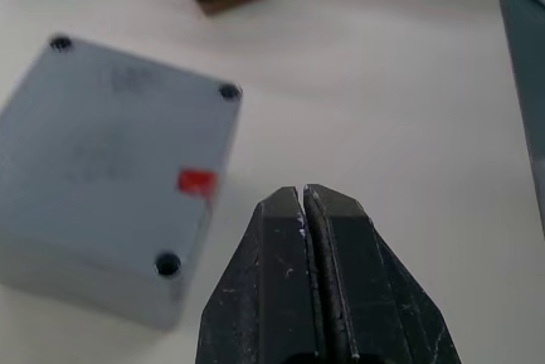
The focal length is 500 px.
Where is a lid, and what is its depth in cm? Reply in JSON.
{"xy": [96, 139], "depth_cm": 15.0}
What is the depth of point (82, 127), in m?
0.151
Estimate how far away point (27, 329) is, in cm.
16.9
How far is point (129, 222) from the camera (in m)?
0.137
